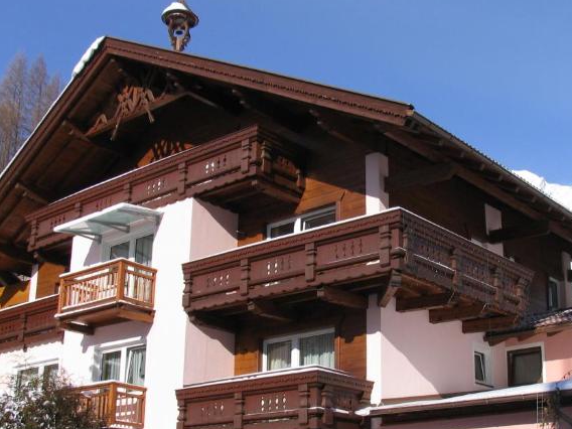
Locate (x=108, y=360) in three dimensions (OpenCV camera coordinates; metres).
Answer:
(-4.64, 3.81, 25.30)

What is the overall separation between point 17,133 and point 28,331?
54138 millimetres

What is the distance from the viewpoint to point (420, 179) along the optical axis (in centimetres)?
2139

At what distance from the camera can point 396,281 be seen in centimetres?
1887

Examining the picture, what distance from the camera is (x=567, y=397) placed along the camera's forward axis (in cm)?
1754

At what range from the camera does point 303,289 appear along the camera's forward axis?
20.3 meters

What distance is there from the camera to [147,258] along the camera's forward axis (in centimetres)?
2539

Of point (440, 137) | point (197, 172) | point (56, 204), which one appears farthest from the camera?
point (56, 204)

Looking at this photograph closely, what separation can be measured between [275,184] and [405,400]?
19.1 ft

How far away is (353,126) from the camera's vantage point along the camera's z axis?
70.7ft

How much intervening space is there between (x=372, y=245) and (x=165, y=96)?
8.45 metres

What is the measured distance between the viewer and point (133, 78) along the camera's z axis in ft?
86.6

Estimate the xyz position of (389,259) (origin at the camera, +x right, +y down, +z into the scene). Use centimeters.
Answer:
(203, 88, 1887)

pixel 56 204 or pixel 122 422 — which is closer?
pixel 122 422

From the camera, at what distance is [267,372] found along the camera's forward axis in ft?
67.5

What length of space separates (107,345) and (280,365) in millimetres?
5110

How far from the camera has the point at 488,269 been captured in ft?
70.4

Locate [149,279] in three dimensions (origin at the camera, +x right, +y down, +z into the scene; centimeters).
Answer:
(-335, 160, 2385)

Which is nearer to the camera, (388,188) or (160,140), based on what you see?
(388,188)

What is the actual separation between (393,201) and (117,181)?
841 cm

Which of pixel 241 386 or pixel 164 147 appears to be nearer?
pixel 241 386

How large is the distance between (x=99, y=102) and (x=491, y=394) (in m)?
14.8

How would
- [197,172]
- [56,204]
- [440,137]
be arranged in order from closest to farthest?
[440,137] < [197,172] < [56,204]
